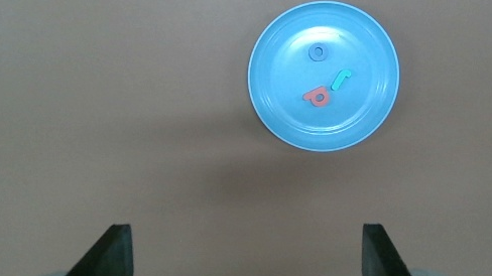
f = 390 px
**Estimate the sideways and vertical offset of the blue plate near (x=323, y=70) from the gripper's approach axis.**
0.077 m to the right, 0.050 m up

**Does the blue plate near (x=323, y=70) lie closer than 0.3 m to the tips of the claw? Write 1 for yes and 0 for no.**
0

